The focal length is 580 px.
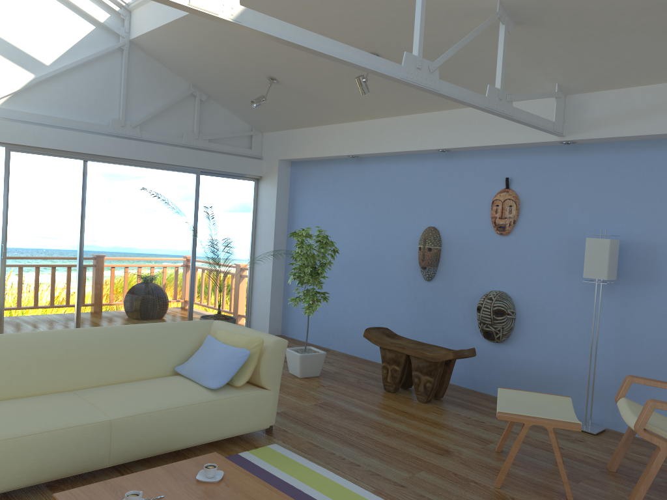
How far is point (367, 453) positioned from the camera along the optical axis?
3.65 meters

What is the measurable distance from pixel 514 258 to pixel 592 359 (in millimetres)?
1032

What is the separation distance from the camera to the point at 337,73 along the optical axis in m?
5.35

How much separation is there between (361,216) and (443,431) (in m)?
2.82

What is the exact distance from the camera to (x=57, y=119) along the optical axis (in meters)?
5.67

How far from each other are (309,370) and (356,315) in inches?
47.9

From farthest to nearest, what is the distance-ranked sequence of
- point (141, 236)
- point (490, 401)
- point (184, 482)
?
point (141, 236) > point (490, 401) > point (184, 482)

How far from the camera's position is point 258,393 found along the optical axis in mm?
3707

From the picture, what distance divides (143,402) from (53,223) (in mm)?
3195

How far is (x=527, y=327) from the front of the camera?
4.93 m

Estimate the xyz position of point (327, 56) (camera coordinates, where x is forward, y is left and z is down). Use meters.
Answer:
(2.79, 0.03, -0.93)

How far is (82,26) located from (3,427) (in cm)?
445

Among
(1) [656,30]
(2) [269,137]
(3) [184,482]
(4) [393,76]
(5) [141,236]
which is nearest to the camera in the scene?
(3) [184,482]

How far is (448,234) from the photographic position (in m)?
5.53

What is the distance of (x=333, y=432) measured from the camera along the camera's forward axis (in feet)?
13.1

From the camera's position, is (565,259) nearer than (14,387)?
No

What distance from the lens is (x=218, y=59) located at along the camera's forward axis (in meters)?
5.86

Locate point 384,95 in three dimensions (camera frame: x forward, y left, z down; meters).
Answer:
(5.44, -0.48, -1.46)

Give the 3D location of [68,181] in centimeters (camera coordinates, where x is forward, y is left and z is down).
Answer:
(580, 267, -68)

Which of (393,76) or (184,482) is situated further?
(393,76)

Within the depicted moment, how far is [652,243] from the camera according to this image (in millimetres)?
4230

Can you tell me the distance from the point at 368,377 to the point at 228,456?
7.55ft

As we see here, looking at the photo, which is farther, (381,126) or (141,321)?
(141,321)
